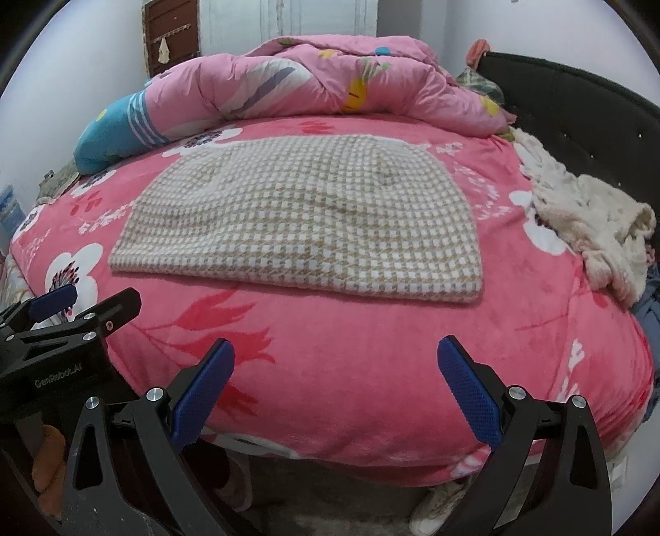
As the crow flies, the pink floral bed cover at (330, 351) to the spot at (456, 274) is 147 mm.
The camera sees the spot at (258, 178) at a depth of 310 mm.
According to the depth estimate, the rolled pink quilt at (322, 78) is 646 mm from the camera.
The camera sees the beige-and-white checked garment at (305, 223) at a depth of 269 mm.
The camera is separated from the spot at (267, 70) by 610 mm.
